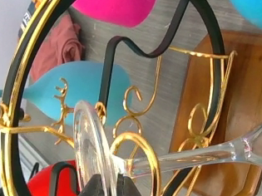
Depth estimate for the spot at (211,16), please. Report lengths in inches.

13.9 inches.

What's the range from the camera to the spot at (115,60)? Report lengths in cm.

58.5 centimetres.

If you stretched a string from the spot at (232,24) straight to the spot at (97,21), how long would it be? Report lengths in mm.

280 millimetres.

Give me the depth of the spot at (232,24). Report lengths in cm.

42.0 centimetres.

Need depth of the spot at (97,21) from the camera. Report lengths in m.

0.623 metres.

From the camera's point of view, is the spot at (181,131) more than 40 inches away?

Nope.

